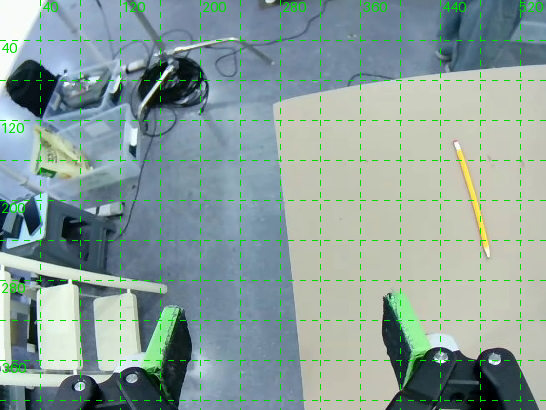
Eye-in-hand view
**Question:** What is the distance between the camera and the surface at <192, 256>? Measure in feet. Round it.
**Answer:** 5

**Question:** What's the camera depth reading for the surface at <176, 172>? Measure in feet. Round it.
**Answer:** 5

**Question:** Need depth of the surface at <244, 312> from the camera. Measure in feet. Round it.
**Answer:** 4

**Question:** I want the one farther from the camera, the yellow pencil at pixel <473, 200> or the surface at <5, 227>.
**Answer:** surface at <5, 227>

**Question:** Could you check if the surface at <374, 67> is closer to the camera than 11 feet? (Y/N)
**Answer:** Y

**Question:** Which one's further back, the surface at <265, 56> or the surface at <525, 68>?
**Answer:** surface at <265, 56>

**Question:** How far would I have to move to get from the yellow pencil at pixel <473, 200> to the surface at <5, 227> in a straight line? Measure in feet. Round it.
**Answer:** 5

